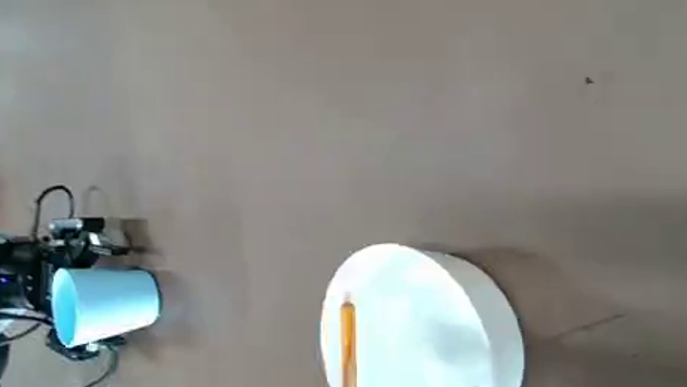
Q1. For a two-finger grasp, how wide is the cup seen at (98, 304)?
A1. Probably around 64 mm.

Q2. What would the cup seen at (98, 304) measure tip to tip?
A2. It comes to about 101 mm.

